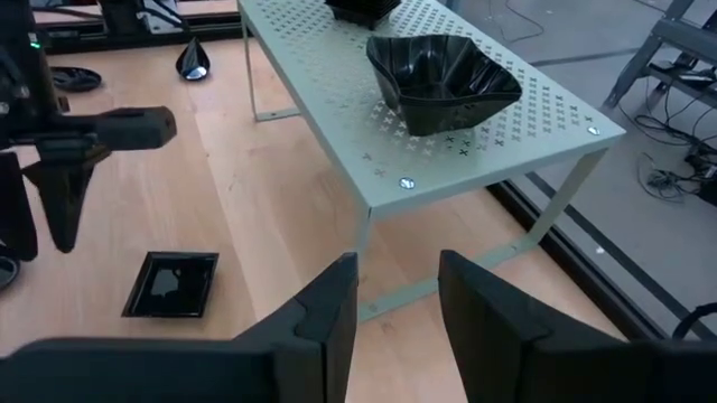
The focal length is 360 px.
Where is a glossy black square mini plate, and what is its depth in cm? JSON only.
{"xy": [173, 284], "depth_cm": 31.6}
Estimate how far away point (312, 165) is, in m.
0.444
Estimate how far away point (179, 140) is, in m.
0.450
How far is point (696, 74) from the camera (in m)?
2.142
